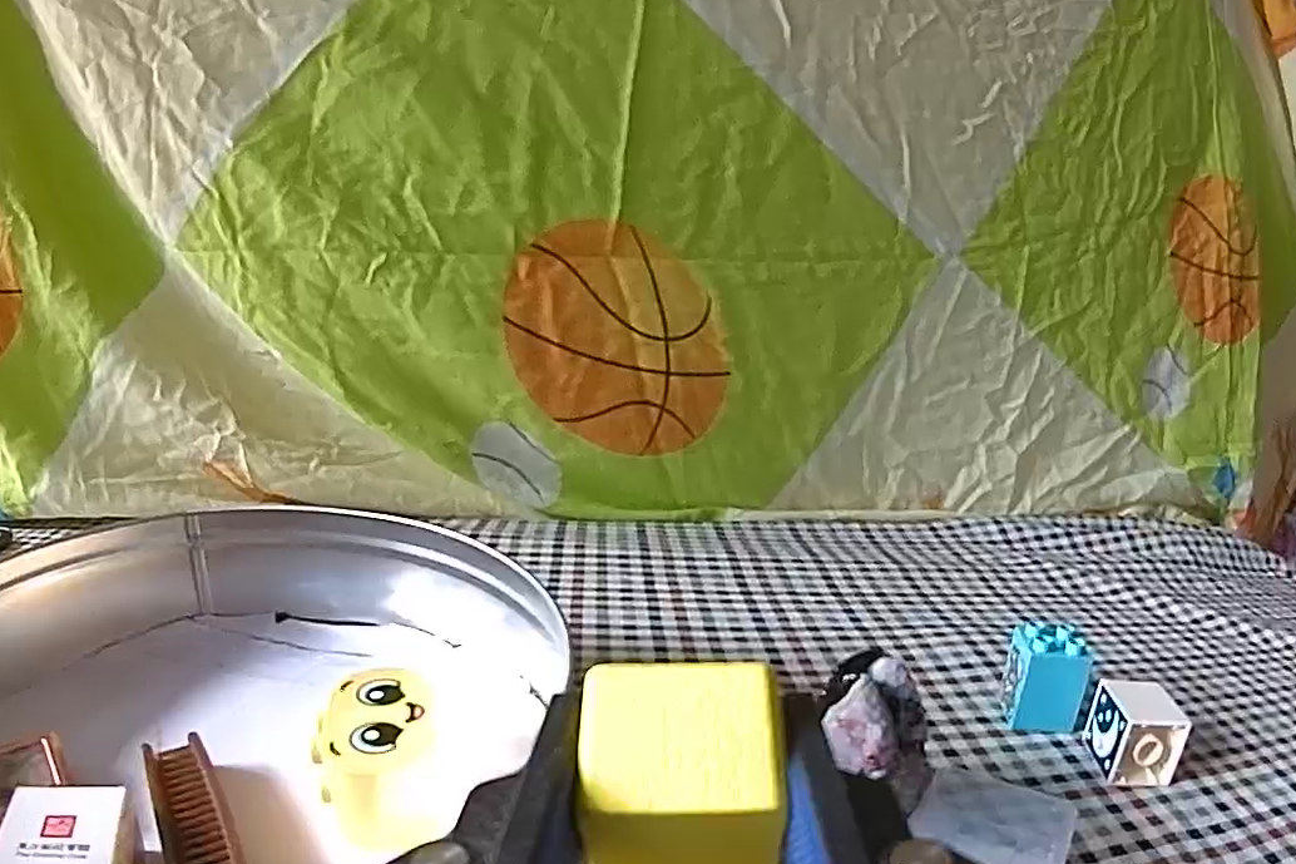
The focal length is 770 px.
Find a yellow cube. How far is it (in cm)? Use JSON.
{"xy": [681, 770], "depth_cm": 10.0}
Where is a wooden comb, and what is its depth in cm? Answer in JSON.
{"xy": [192, 814], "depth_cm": 18.8}
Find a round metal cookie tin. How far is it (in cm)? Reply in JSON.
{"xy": [188, 544], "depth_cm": 30.9}
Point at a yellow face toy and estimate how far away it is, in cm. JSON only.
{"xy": [370, 749], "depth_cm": 20.9}
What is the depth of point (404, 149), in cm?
42.3
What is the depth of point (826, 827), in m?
0.085
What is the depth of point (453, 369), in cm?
48.8
